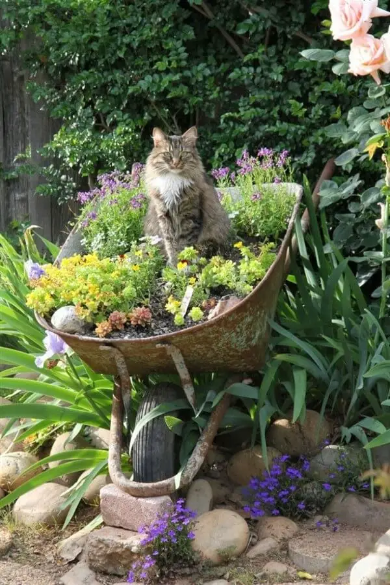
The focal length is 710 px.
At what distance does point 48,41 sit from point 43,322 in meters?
2.80

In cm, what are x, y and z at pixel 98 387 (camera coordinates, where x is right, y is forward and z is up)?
(-41, 303, -40)

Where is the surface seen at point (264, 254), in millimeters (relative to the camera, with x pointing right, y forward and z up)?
(283, 2898, 155)

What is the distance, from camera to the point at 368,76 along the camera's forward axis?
3.96m

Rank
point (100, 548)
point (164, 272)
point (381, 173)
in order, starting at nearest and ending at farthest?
point (100, 548), point (164, 272), point (381, 173)

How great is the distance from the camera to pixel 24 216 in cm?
526

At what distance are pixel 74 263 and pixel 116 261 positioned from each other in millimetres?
269

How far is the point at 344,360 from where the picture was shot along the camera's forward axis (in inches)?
120

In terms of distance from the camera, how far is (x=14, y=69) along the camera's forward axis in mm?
5141

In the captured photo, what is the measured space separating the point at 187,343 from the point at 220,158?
2283 mm

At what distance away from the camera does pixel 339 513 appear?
2645 mm

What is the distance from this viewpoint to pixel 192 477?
7.97 ft

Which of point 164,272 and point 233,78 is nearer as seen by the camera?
point 164,272

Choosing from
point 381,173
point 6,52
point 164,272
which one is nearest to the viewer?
point 164,272

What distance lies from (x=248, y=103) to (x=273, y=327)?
1.96 meters

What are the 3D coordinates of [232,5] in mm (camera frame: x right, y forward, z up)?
(230, 4359, 1762)

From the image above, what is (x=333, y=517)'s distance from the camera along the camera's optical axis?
2646mm

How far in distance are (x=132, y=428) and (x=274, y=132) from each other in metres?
2.21

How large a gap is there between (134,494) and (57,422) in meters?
0.82

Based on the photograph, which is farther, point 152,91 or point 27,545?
point 152,91

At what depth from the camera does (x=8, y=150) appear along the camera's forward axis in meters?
5.23

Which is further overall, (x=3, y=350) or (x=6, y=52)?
(x=6, y=52)

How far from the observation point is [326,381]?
2.97 meters
